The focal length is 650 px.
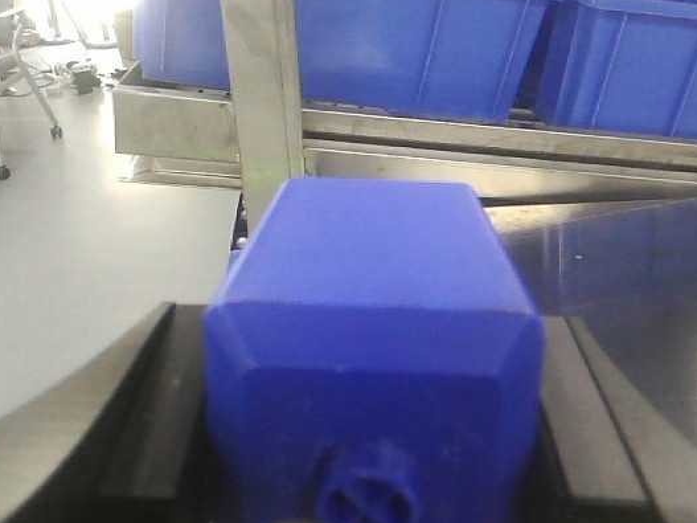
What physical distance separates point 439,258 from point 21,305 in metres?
2.247

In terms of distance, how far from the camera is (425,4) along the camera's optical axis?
2.213 ft

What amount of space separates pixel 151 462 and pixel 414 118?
0.595 metres

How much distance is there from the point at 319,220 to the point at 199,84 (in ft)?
1.946

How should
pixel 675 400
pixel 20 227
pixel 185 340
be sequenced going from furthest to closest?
pixel 20 227 → pixel 675 400 → pixel 185 340

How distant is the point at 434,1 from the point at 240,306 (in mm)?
664

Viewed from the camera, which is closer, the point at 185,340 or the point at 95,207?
the point at 185,340

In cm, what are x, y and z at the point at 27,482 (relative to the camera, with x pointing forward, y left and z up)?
(6.8, 3.3, -2.2)

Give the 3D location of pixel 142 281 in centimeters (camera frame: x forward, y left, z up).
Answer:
(218.8, 68.7, -6.5)

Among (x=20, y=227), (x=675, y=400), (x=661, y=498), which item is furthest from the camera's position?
(x=20, y=227)

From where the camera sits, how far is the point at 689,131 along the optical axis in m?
0.723

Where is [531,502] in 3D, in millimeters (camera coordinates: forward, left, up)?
(86, -23, -30)

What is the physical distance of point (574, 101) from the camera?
712 mm

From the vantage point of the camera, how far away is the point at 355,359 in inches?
2.97

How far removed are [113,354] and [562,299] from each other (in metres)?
0.479

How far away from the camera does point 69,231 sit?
249.6 cm

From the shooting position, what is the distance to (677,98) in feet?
2.323

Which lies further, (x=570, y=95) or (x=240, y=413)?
(x=570, y=95)

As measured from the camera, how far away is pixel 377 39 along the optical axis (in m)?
0.691

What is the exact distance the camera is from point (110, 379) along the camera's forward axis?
89mm

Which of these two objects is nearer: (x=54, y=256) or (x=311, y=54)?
(x=311, y=54)

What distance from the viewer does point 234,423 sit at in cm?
8.2

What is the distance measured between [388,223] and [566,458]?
4.8 cm
